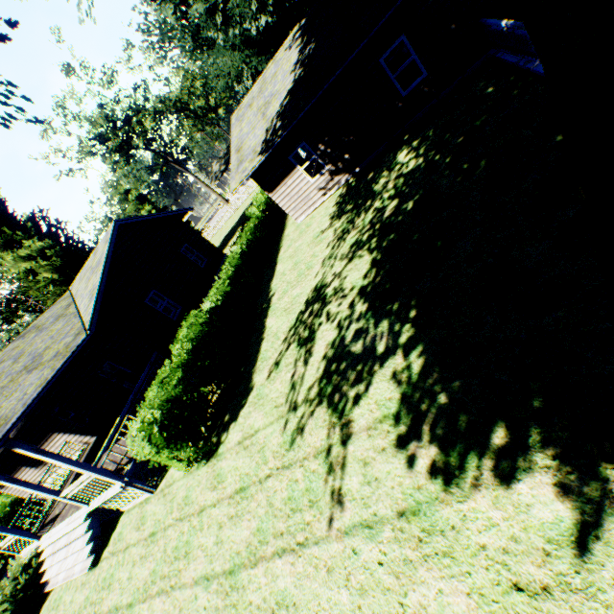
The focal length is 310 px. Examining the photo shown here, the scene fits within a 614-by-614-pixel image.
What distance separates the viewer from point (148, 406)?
29.8ft

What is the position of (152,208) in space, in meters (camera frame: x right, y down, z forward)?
(-25.60, -16.25, 50.72)

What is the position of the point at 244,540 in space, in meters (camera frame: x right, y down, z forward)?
(-1.22, 4.54, 5.97)

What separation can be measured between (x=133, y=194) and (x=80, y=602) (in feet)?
171

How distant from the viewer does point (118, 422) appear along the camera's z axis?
1045 cm

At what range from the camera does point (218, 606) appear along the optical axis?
216 inches

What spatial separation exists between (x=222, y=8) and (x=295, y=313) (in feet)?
73.8

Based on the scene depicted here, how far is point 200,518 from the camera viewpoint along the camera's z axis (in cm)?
741

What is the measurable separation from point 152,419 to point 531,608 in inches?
323

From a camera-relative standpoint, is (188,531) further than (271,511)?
Yes

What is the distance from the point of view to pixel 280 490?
6.04 meters

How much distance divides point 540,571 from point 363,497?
2267 millimetres

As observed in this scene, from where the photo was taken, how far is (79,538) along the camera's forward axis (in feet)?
35.9

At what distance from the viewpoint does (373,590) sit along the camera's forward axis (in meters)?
3.87

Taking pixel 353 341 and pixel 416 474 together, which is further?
pixel 353 341

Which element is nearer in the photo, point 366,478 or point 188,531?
point 366,478

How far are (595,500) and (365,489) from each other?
9.10 feet

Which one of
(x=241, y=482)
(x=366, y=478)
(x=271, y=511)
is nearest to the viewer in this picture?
(x=366, y=478)

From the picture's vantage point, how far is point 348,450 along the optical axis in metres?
5.41

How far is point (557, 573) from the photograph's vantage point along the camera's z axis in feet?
9.39

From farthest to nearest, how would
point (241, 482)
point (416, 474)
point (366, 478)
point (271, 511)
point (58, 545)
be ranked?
point (58, 545) > point (241, 482) > point (271, 511) > point (366, 478) > point (416, 474)

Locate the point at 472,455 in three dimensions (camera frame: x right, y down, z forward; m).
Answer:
(2.13, 1.91, 3.95)

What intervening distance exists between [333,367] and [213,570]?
4660 mm
